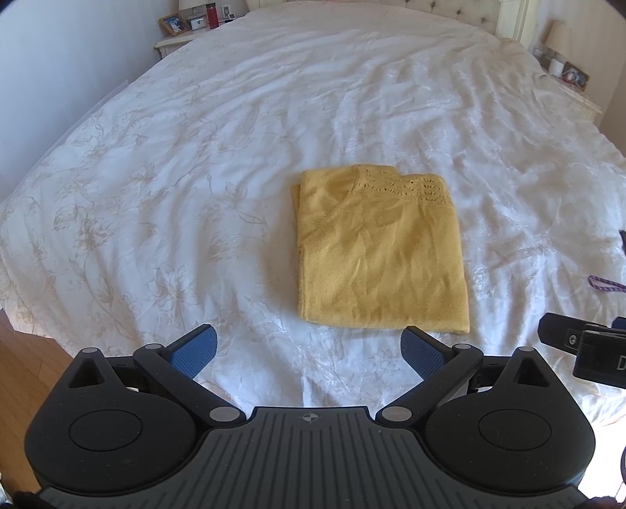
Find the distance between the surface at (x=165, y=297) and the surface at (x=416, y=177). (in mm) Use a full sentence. Going straight from the surface at (x=165, y=297) to the surface at (x=416, y=177) covers 373 mm.
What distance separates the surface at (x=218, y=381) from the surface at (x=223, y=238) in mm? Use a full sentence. The distance of the surface at (x=218, y=381) from the surface at (x=223, y=238) is about 178 mm.
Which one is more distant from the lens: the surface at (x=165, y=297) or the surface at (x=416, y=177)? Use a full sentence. Seen from the camera, of the surface at (x=165, y=297) and the surface at (x=416, y=177) the further one is the surface at (x=416, y=177).
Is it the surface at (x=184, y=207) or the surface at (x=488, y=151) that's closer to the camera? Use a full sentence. For the surface at (x=184, y=207) versus the surface at (x=488, y=151), closer to the camera is the surface at (x=184, y=207).
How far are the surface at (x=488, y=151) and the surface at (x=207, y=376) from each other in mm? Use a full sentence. distance from the surface at (x=488, y=151) to the surface at (x=207, y=376) is roughly 595 mm
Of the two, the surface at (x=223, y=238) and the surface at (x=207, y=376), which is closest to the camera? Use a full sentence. Comparing the surface at (x=223, y=238) and the surface at (x=207, y=376), the smaller distance from the camera belongs to the surface at (x=207, y=376).
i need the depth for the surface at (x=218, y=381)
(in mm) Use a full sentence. The distance between the lens and the surface at (x=218, y=381) is 278 mm.
